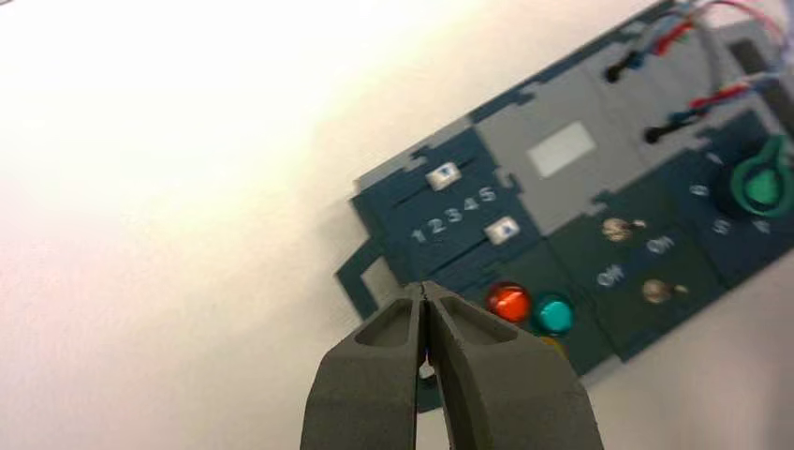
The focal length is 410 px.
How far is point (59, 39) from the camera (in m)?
0.40
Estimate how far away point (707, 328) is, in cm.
38.6
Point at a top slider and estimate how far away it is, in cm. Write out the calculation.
Pixel: (442, 174)
Edge pixels: (430, 184), (457, 167)
Size in pixels = sqrt((457 - 430)**2 + (184 - 167)**2) = 32 px
True size ~ 2.3 cm
Depth = focal length * true size / size in pixels = 410 * 2.3 / 32 = 29.5 cm
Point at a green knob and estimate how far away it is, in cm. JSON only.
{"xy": [760, 186], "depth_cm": 29.0}
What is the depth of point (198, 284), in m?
0.38
